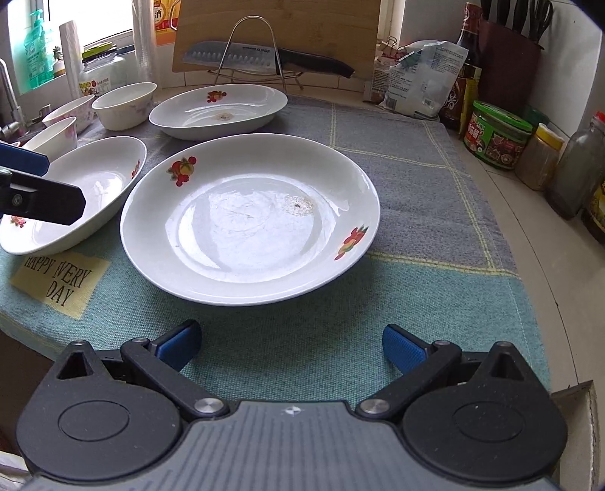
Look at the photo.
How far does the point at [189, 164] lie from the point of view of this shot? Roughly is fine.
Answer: approx. 24 cm
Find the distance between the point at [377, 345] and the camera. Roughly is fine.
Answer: approx. 16 cm
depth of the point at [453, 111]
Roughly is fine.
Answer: approx. 39 cm
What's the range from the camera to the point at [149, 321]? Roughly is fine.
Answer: approx. 16 cm
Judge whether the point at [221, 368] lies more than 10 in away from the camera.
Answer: no
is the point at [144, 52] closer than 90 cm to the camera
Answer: yes
